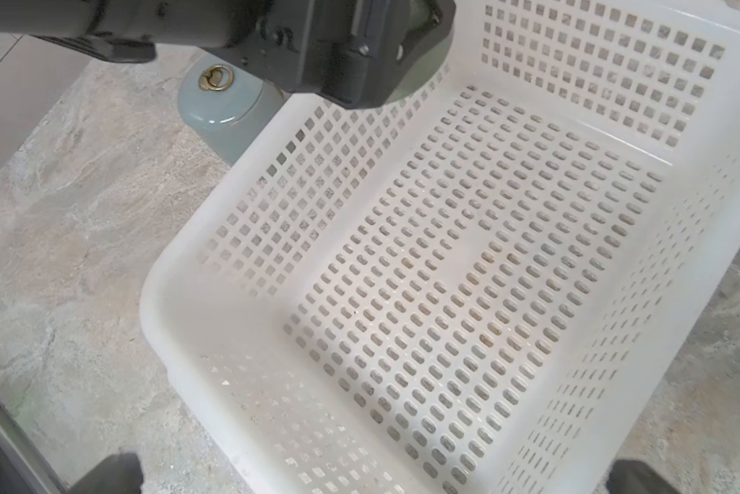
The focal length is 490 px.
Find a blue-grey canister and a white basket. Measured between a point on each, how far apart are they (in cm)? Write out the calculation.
Blue-grey canister: at (226, 100), depth ≈ 38.1 cm
White basket: at (423, 303), depth ≈ 36.5 cm
Offset across the image ≈ 21.0 cm
Depth offset = 38.1 - 36.5 = 1.6 cm
Straight-line distance = sqrt(offset across the image^2 + depth offset^2) = sqrt(21.0^2 + 1.6^2) = 21.1 cm
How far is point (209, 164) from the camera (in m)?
0.497
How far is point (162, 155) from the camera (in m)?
0.522
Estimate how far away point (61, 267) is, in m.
0.492
